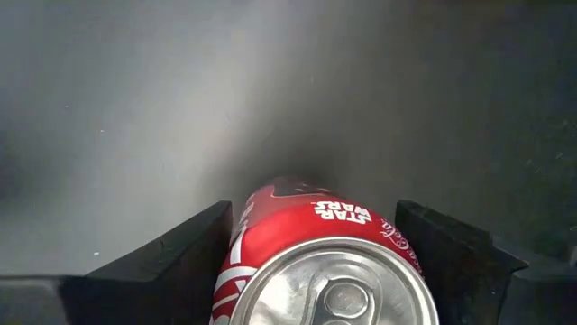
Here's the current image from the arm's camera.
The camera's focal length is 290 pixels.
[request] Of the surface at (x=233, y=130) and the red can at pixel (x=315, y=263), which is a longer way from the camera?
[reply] The surface at (x=233, y=130).
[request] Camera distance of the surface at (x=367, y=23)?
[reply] 7.9 inches.
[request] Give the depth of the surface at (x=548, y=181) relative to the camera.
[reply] 8.6 inches.
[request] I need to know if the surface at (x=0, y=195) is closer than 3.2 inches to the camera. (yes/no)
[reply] No.
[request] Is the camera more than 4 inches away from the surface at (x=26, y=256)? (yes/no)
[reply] Yes.
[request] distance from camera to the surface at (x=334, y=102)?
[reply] 8.0 inches.
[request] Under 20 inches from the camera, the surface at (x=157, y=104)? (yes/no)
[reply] Yes.
